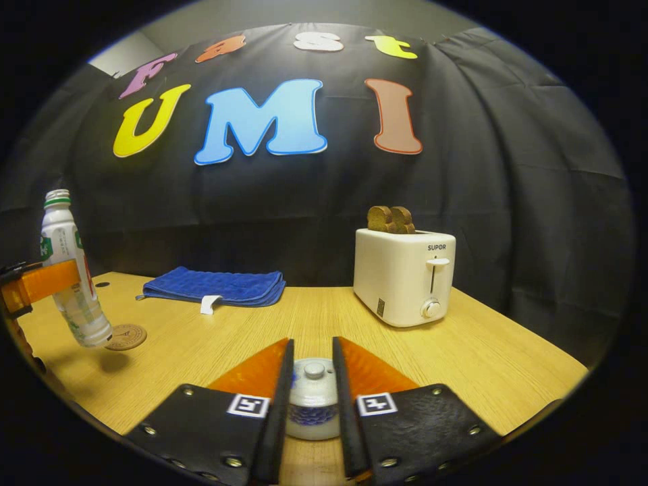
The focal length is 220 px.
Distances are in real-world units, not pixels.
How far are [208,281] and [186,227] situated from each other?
0.181 meters

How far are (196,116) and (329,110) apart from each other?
1.278ft

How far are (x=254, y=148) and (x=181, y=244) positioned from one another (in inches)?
14.01

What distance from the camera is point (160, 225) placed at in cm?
48.5

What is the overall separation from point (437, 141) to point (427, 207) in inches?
9.62

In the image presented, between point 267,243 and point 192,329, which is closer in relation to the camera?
point 192,329

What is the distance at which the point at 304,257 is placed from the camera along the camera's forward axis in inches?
21.09

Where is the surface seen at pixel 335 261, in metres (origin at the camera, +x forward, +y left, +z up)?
(0.542, -0.029, -0.053)

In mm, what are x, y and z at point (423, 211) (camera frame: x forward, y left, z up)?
(540, -274, 98)

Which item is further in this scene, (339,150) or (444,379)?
(339,150)

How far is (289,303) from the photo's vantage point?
0.429 meters

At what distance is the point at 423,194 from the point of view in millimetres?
534

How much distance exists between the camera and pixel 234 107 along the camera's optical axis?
45.0 centimetres

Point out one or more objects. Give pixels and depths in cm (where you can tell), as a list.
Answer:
- round brown coaster (125, 336)
- white teapot lid (314, 379): 9.0 cm
- white toaster (405, 277): 28.8 cm
- wooden table (482, 357)
- folded blue cloth (215, 284): 44.8 cm
- bottle (63, 240)

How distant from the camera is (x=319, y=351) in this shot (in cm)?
25.4

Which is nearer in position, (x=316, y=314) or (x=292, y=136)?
(x=316, y=314)

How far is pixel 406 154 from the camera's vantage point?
51.7 centimetres

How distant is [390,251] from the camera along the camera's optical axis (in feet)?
1.008
